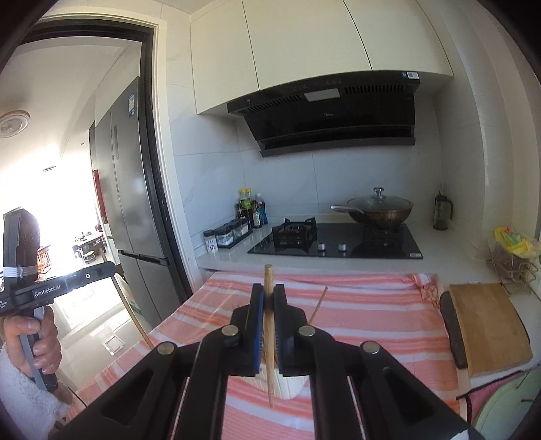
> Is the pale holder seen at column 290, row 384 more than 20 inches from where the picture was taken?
No
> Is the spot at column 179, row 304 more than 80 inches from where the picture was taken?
No
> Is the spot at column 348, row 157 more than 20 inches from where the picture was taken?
Yes
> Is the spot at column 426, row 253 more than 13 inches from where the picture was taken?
Yes
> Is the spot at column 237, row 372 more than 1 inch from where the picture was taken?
Yes
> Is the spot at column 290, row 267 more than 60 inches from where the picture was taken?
No
